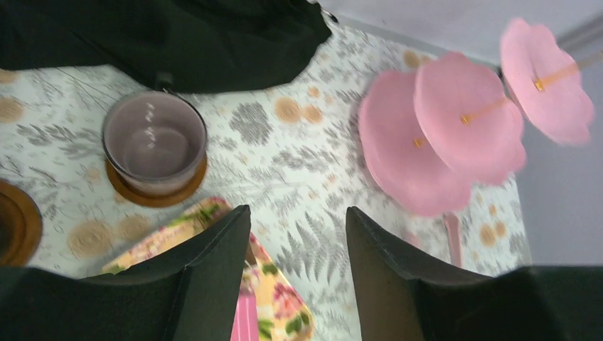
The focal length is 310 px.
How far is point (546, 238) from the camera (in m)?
0.62
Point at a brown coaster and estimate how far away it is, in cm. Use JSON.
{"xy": [158, 192], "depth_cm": 33.5}
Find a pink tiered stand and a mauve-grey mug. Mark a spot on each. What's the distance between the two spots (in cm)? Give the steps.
Pink tiered stand: pixel (426, 134), depth ≈ 39.0 cm
Mauve-grey mug: pixel (155, 142), depth ≈ 35.5 cm
Gap across the image ≈ 33.0 cm
Depth gap = 39.0 - 35.5 = 3.5 cm
Distance = sqrt(gap across the image^2 + depth gap^2) = sqrt(33.0^2 + 3.5^2) = 33.2 cm
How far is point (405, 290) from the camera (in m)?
0.07
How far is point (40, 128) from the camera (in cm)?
32.2
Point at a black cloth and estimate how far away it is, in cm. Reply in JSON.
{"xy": [178, 42], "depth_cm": 33.3}
